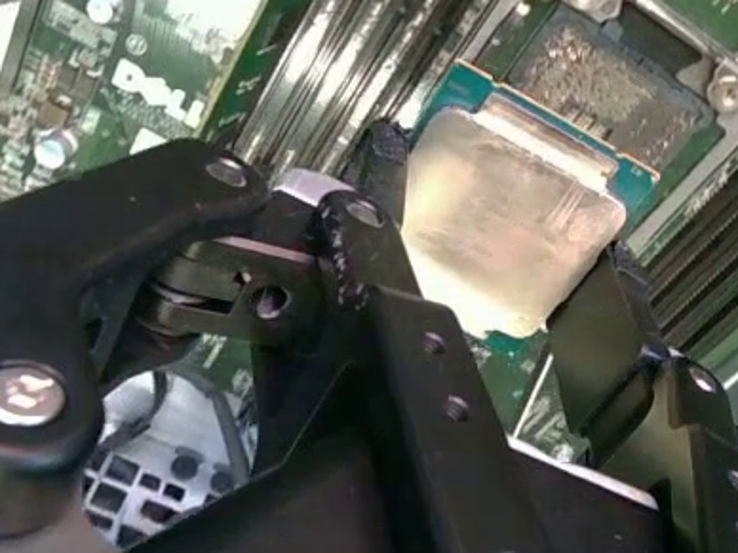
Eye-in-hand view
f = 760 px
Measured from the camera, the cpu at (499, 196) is 5.5 inches away.
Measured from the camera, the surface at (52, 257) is 3.1 inches away.
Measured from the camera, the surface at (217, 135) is 7.5 inches away.
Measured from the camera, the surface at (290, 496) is 2.7 inches away.
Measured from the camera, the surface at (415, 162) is 5.4 inches away.
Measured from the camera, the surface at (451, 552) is 2.4 inches away.
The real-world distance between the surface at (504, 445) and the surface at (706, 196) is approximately 6.2 inches.
